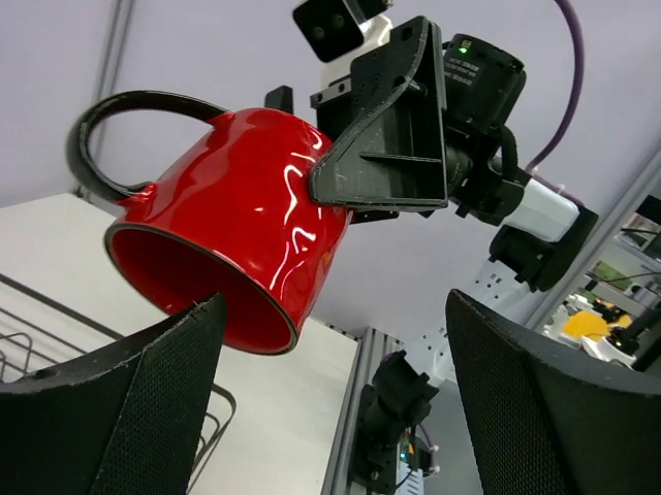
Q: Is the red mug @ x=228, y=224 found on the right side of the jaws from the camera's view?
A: no
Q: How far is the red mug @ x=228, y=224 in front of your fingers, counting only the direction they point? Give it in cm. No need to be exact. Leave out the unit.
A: 2
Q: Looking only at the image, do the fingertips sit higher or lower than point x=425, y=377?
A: higher
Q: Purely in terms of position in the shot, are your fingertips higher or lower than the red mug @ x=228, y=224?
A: lower
